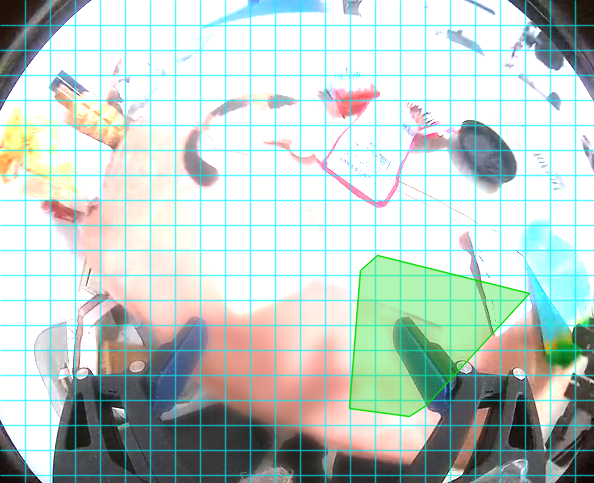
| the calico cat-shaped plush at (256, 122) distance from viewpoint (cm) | 27.3 |
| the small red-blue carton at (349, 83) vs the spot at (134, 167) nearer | small red-blue carton at (349, 83) |
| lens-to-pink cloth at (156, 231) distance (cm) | 26.8 |
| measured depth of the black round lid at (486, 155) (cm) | 20.1 |
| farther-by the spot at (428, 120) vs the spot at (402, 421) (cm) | 3.8 |
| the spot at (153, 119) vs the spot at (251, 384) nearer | spot at (251, 384) |
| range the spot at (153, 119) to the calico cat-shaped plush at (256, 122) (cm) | 25.5 |
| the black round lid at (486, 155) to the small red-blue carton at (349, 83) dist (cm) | 20.1 |
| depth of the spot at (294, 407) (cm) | 20.0 |
